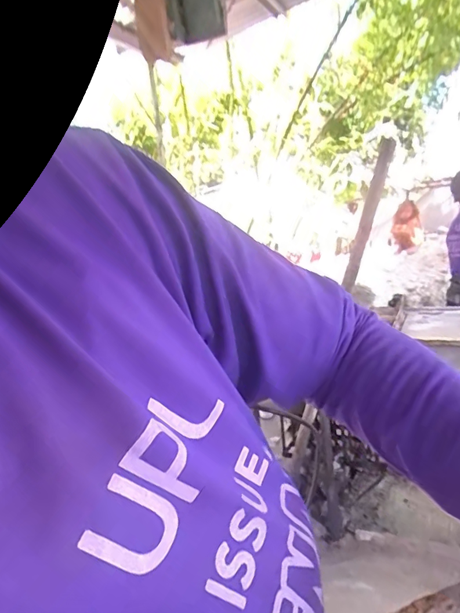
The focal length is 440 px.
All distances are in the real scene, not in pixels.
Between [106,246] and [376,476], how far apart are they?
86.99 inches

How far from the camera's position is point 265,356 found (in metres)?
0.271

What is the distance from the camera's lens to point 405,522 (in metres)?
1.943

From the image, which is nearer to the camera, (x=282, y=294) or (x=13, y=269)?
(x=13, y=269)

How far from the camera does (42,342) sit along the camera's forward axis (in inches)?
6.75

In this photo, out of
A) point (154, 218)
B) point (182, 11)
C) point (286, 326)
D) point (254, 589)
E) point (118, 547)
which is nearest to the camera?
point (118, 547)

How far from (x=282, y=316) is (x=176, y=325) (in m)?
0.081

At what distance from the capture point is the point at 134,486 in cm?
18.1

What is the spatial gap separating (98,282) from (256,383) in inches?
4.96

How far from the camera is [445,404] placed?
0.265m

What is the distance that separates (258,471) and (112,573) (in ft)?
0.294

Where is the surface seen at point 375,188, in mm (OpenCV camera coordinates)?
(441, -360, 1335)

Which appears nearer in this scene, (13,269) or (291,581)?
(13,269)

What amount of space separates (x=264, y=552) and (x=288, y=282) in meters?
0.157

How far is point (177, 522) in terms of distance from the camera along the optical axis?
0.185m

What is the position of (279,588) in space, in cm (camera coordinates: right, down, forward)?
(2.2, 12.6, 19.8)

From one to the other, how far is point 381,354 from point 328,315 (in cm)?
4.6

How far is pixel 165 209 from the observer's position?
0.755ft

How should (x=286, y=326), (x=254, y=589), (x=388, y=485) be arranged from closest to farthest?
1. (x=254, y=589)
2. (x=286, y=326)
3. (x=388, y=485)

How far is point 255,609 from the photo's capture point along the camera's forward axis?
18.8cm

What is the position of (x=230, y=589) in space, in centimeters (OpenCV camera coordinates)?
(0.0, 11.9, 18.7)

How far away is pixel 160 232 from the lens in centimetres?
22.6

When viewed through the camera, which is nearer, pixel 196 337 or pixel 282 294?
pixel 196 337
